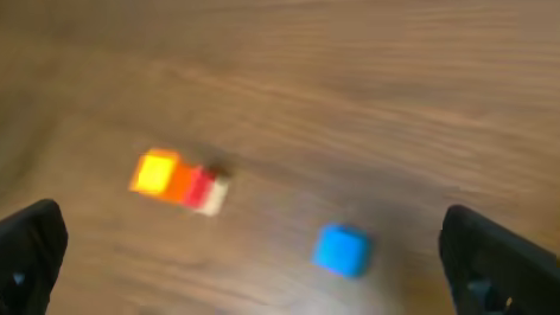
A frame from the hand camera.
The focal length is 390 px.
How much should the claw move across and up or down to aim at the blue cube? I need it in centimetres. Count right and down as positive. (5.6, 12.1)
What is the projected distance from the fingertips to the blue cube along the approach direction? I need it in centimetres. 10.2
